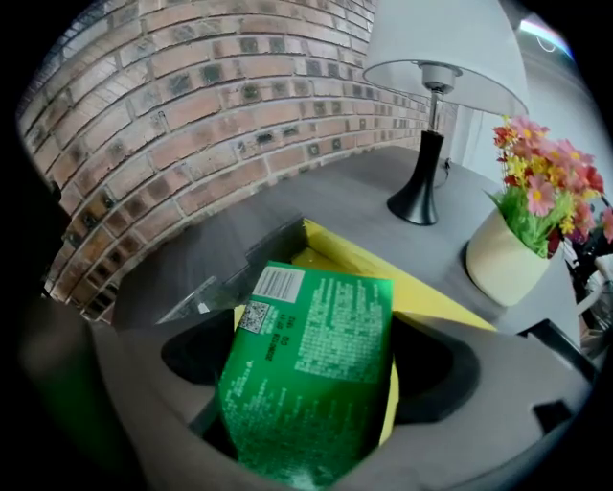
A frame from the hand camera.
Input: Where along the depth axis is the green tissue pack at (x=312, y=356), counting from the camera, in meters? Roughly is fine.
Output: 0.06 m
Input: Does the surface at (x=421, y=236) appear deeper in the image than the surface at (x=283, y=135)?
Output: no
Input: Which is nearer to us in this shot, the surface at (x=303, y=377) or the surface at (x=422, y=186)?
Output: the surface at (x=303, y=377)
